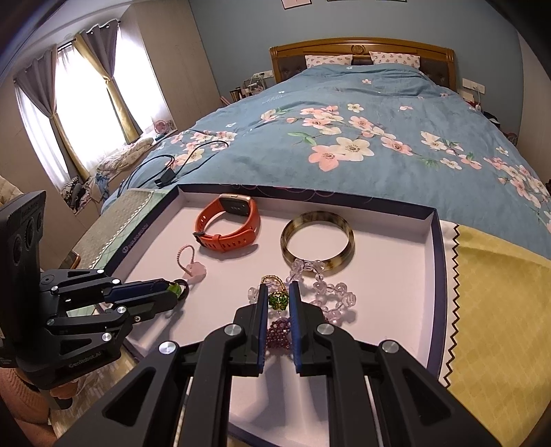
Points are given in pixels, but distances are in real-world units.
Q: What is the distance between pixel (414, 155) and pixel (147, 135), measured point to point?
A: around 2614 mm
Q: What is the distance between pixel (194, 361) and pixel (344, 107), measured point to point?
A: around 787 mm
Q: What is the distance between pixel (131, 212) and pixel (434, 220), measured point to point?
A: around 429 mm
